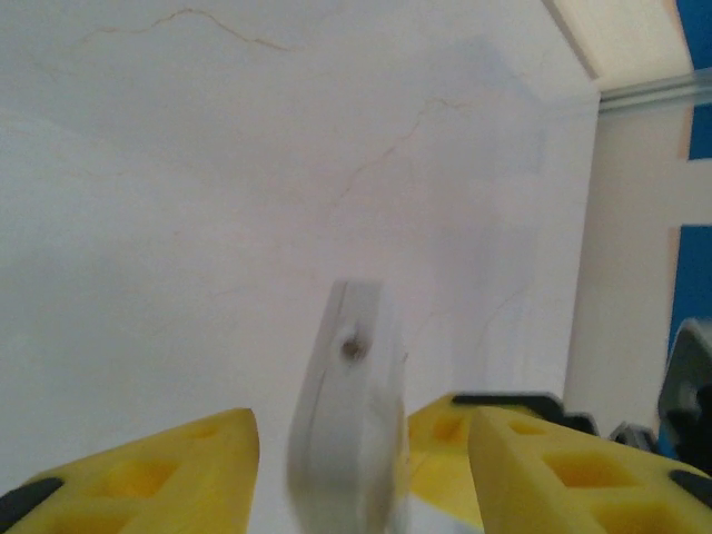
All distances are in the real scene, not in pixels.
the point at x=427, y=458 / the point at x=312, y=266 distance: 7.9 inches.
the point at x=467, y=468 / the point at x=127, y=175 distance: 8.5 inches.
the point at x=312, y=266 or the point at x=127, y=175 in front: The point at x=127, y=175.
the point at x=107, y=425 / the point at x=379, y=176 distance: 10.4 inches.
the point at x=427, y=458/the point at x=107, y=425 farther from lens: The point at x=107, y=425.
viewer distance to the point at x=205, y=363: 10.6 inches.
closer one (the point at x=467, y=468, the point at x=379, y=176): The point at x=467, y=468.
